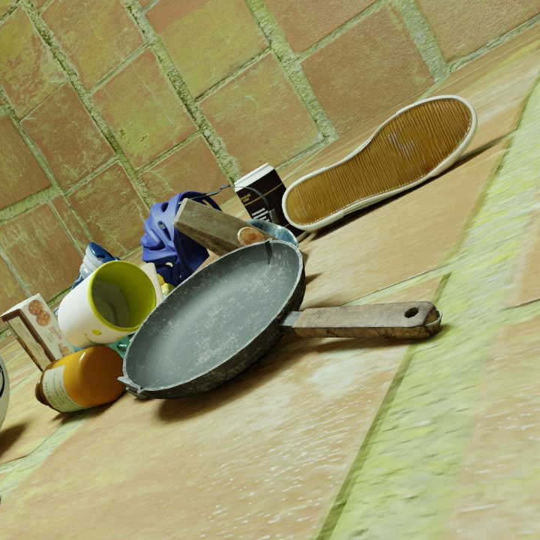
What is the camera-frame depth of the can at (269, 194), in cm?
108.6
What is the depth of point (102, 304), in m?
0.760
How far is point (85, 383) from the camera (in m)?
0.806
